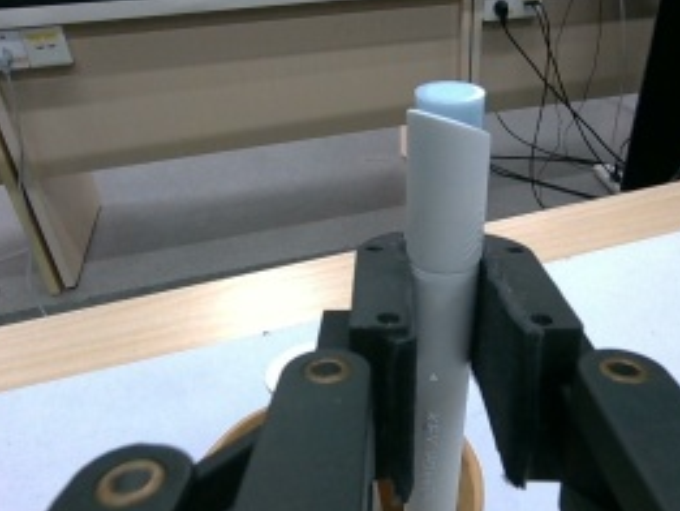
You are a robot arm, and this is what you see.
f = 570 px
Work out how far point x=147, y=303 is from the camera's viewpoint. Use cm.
40.3 centimeters.
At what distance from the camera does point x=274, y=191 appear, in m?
2.129 meters.
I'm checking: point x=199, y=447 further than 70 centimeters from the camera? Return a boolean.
False
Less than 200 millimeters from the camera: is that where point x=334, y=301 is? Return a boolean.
False
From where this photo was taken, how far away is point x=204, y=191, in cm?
218.2 centimeters.
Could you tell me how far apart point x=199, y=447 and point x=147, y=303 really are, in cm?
16.0 centimeters.
